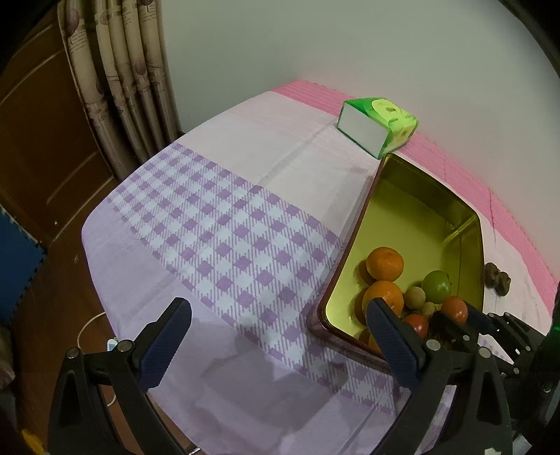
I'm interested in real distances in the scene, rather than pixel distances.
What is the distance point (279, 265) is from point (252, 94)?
0.630 meters

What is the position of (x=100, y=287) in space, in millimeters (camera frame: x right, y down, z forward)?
(-192, 53, 171)

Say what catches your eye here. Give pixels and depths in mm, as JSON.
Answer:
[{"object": "gold metal tray", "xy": [420, 196], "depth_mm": 261}, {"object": "green tissue pack", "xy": [377, 124], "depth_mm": 269}, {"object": "purple checked cloth", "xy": [228, 228], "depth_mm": 221}]

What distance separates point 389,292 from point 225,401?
171 mm

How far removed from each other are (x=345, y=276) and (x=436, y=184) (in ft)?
0.622

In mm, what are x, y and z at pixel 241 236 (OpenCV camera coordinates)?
(-38, -2, 217)

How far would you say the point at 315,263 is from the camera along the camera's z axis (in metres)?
0.210

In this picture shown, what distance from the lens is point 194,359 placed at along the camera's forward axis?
156 millimetres

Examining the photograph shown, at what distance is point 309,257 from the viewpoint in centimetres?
21.2

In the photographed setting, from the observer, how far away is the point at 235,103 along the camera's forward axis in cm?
65.5

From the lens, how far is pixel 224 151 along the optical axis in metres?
0.281

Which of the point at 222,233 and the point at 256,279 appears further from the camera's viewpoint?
the point at 222,233

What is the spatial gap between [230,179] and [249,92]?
0.527 metres

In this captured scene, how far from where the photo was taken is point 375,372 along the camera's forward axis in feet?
0.528

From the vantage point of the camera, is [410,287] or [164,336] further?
[410,287]

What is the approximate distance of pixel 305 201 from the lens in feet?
0.806

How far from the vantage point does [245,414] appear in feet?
0.449

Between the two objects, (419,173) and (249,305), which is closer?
(249,305)
